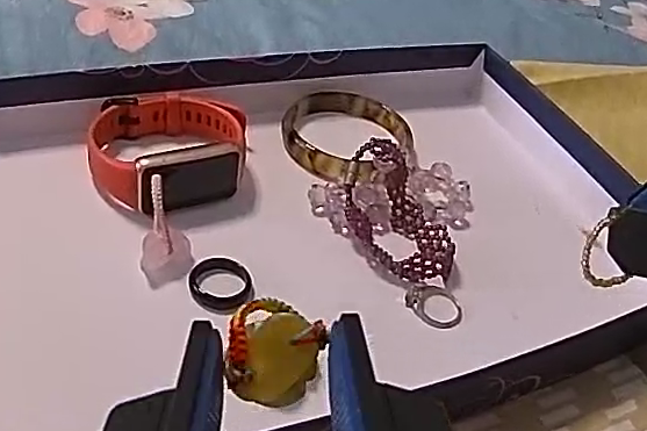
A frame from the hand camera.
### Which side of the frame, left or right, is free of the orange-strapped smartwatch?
Right

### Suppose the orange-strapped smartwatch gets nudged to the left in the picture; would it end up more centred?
No

